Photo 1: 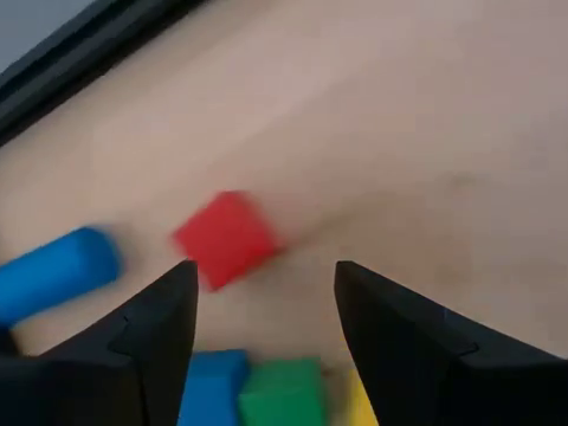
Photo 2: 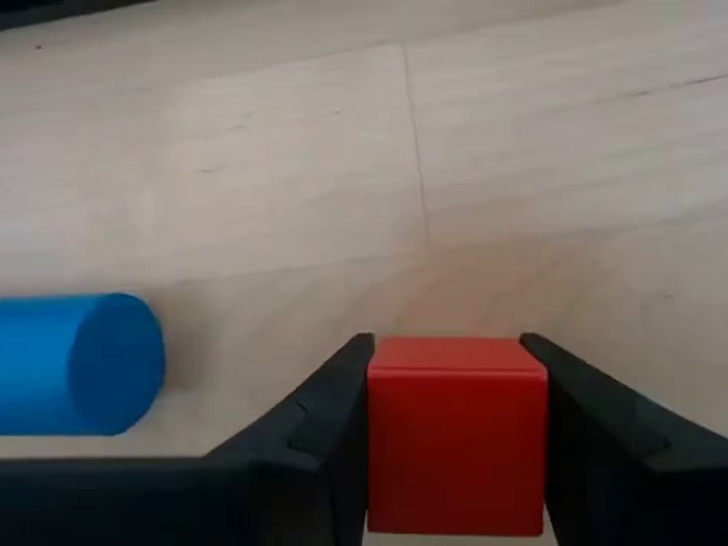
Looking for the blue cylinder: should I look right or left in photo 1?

left

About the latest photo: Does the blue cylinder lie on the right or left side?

left

